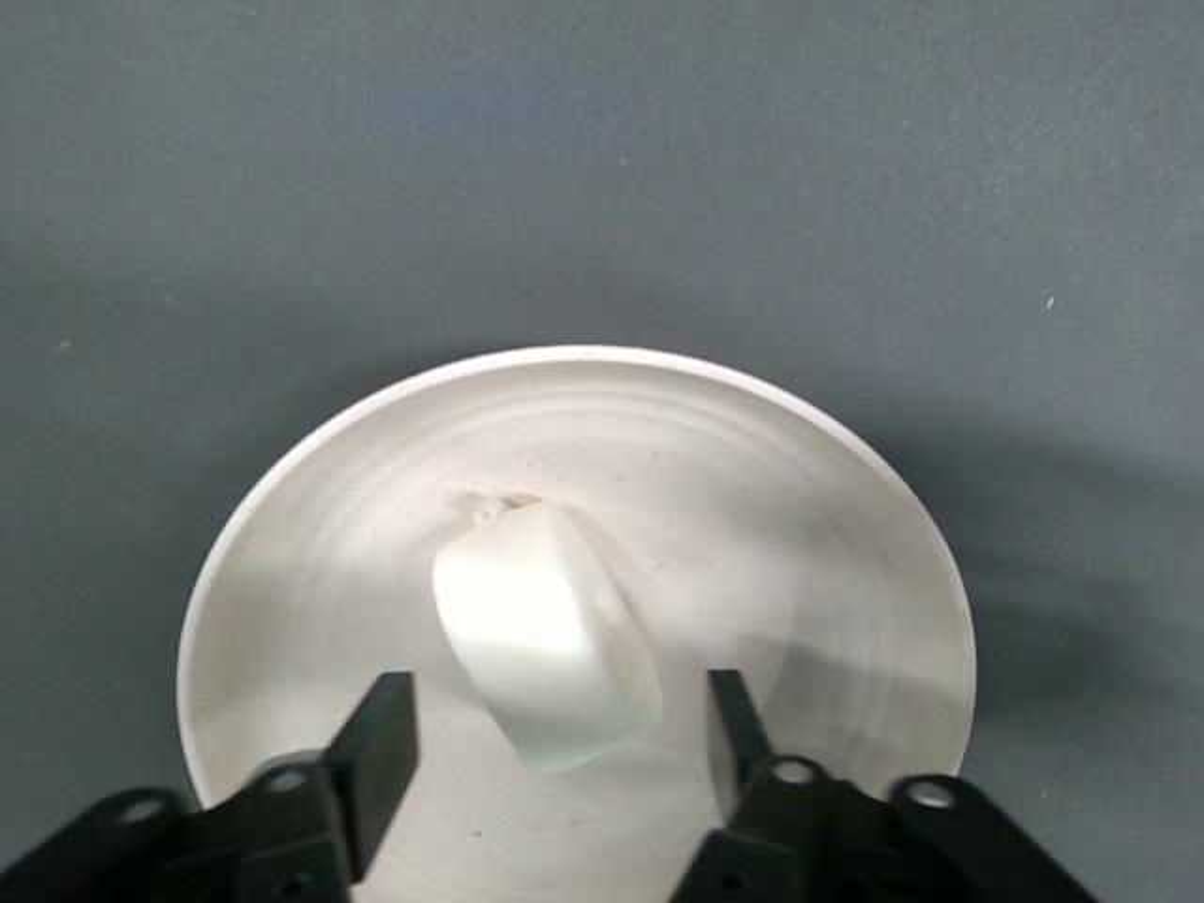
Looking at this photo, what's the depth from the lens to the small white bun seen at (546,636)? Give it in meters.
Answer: 0.165 meters.
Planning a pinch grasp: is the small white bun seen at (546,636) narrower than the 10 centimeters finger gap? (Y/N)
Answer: Y.
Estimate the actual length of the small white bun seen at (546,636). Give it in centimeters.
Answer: 6.2 centimeters.
